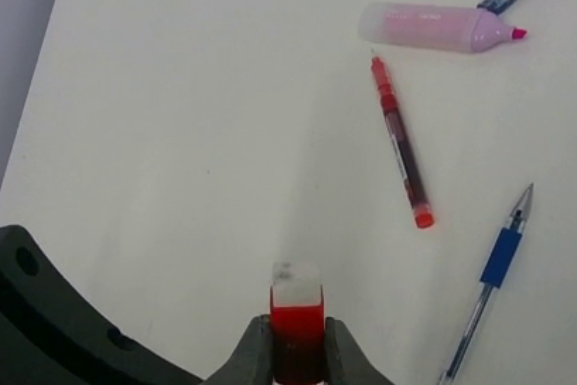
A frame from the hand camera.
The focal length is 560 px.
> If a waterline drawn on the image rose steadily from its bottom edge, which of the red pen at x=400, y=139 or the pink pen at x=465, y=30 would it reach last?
the pink pen
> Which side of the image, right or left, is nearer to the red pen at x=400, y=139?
right
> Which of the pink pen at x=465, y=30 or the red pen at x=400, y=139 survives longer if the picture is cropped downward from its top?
the red pen
